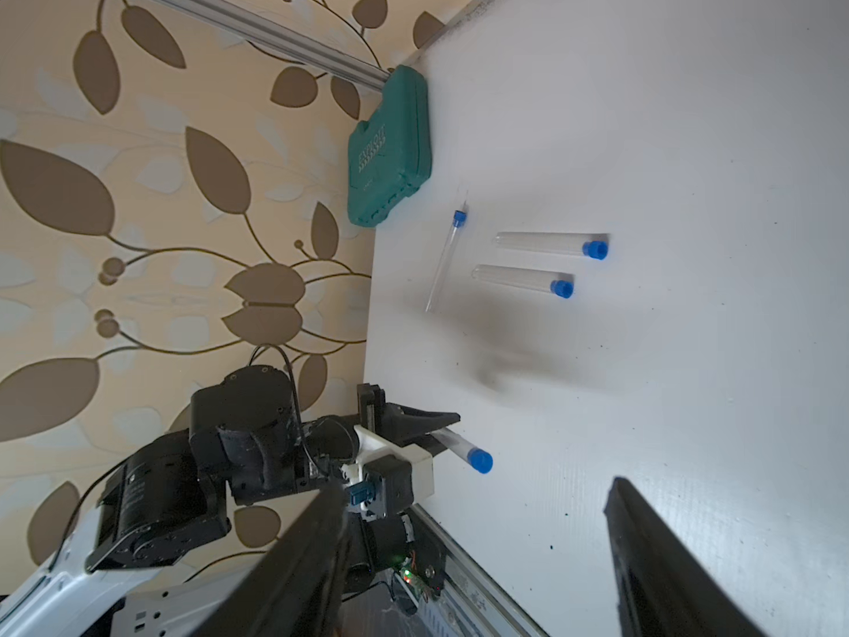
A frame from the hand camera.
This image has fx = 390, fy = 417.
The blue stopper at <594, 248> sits thirty centimetres from the gripper's fingertips.
